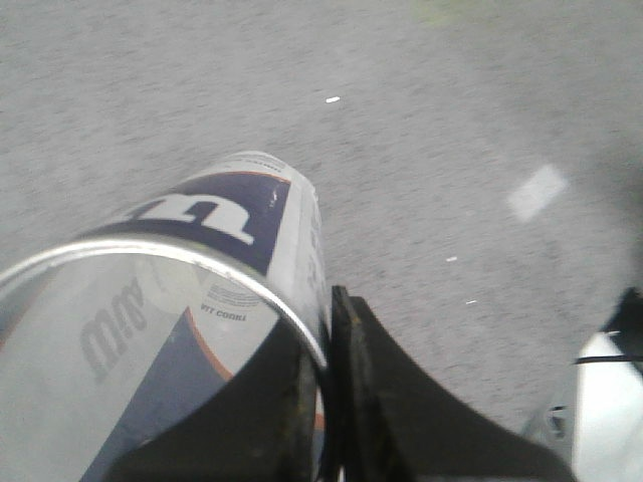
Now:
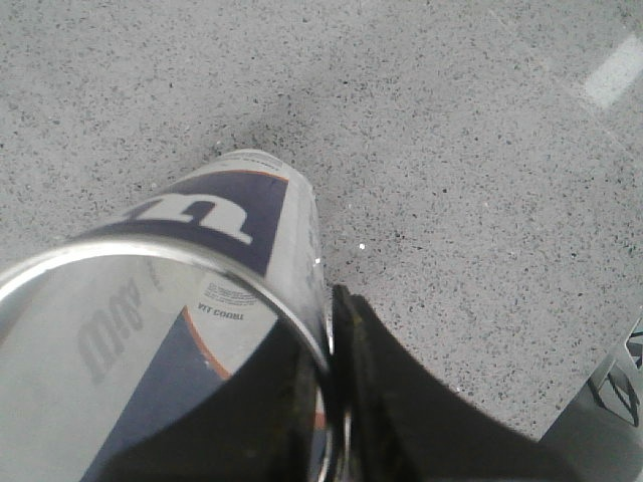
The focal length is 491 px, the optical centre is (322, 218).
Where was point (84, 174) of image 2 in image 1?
[109, 177]
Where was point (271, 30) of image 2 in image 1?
[286, 89]
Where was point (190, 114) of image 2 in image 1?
[210, 143]
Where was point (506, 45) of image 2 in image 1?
[467, 135]
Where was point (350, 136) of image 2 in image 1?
[341, 183]
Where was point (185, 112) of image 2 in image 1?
[206, 141]
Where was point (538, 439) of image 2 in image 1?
hidden
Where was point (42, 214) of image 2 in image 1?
[64, 206]
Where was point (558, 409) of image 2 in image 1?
hidden
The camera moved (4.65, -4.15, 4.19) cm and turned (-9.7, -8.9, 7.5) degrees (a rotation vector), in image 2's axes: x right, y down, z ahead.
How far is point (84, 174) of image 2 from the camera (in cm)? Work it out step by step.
Same point in image 1: (109, 177)
Lens distortion: small
Corrected for the turn = (109, 177) rotated by (9.7, 8.9, -7.5) degrees = (182, 119)
Parallax in x = 182 - 84 = 98 px
Pixels from centre = 182 - 322 = -140 px
Depth = (focal length × move right - pixels from centre × move ahead) / parallax = (491 × 4.65 - (-140) × 4.19) / 98 = (2283.15 - (-586.6)) / 98 = 2869.75 / 98 = 29.3 cm
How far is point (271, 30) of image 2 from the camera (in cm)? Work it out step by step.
Same point in image 1: (286, 89)
Lens distortion: small
Corrected for the turn = (286, 89) rotated by (9.7, 8.9, -7.5) degrees = (339, -3)
Parallax in x = 339 - 271 = 68 px
Pixels from centre = 339 - 322 = 17 px
Depth = (focal length × move right - pixels from centre × move ahead) / parallax = (491 × 4.65 - 17 × 4.19) / 68 = (2283.15 - 71.23) / 68 = 2211.92 / 68 = 32.5 cm
